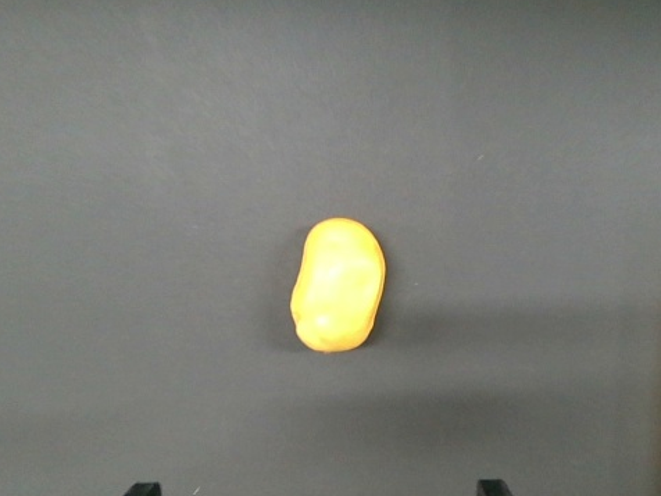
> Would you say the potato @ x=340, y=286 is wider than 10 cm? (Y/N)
N
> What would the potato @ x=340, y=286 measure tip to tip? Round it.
I make the potato @ x=340, y=286 about 9 cm.
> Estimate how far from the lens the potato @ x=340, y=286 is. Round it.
About 36 cm.
